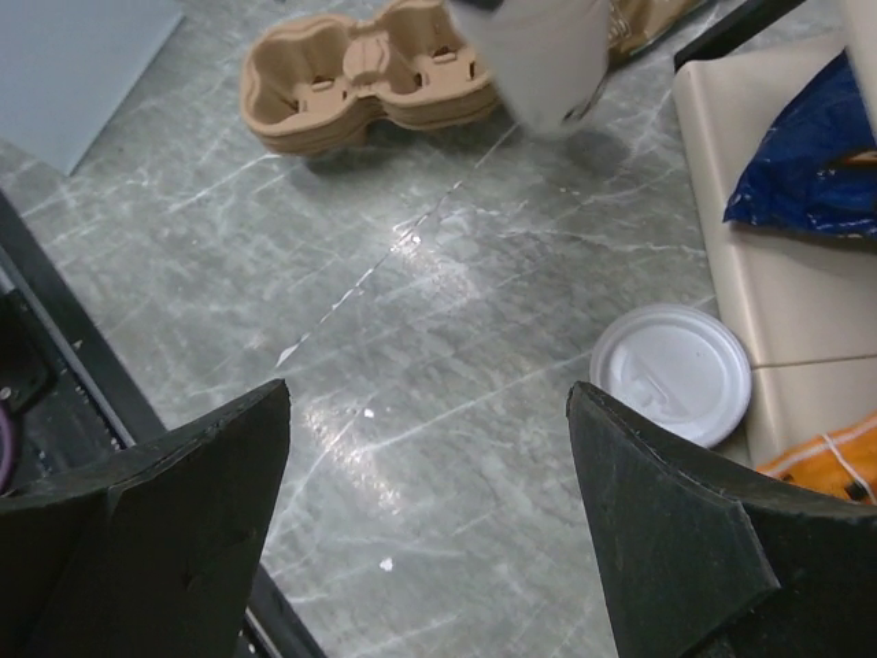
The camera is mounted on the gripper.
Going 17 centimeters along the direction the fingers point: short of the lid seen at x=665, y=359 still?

nope

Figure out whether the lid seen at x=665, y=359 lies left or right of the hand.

Right!

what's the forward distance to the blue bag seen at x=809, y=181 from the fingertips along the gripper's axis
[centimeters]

18.3 centimeters or so.

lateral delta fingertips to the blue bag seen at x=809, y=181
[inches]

8.4 inches to the right.

